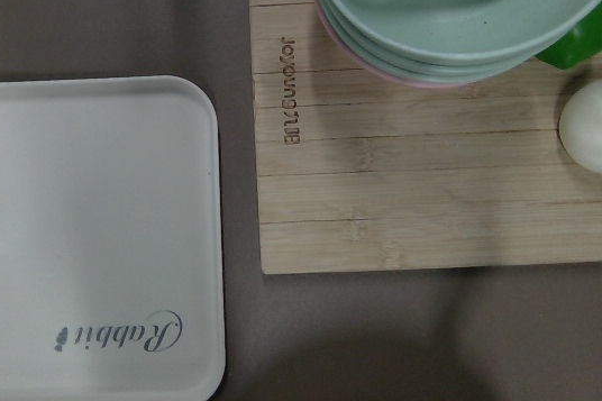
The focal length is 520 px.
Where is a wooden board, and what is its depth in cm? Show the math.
Position in the image: (422, 175)
Opposite edges: (255, 118), (560, 109)
Size in pixels = √((560 - 255)² + (118 - 109)²) = 305 px
Actual size ≈ 19.7 cm
Depth = focal length × actual size / size in pixels = 520 × 19.7 / 305 = 33.6 cm
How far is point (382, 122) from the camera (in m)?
0.337
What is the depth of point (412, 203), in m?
0.335
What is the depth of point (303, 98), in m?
0.339
